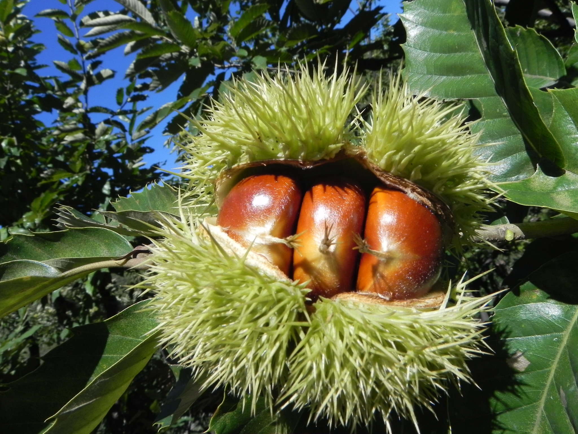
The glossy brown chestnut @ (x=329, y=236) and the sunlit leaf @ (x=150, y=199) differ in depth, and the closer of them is the glossy brown chestnut.
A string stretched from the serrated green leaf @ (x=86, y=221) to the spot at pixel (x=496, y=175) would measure 5.5 in.
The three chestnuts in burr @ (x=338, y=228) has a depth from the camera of 4.8 in.
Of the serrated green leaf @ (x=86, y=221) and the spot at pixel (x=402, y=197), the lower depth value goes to the spot at pixel (x=402, y=197).
